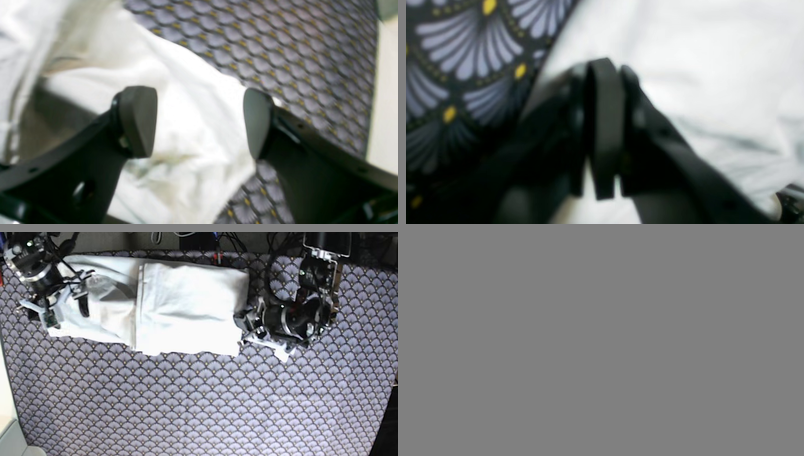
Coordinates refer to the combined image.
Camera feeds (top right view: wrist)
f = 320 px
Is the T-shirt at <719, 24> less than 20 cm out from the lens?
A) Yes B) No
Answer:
A
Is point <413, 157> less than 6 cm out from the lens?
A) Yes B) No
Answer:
B
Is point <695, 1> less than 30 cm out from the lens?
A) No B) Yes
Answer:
B
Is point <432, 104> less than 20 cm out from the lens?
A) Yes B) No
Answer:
A
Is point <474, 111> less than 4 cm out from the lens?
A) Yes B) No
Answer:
B
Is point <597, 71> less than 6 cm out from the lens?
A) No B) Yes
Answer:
A
